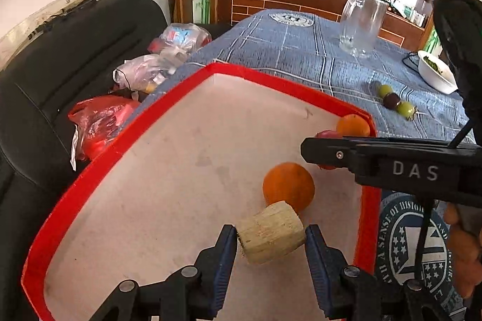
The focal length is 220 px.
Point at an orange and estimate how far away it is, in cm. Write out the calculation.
Pixel: (289, 186)
Opposite edges: (263, 179), (314, 193)
Size in the image = sqrt((314 - 263)^2 + (193 - 179)^2) = 53 px
Physical size: about 3.7 cm
Distance from the camera = focal length * physical size / size in the image = 220 * 3.7 / 53 = 15.4 cm
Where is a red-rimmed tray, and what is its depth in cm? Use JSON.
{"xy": [88, 169], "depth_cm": 11.9}
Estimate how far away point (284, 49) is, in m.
0.356
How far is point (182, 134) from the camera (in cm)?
18.9
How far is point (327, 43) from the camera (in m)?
0.419
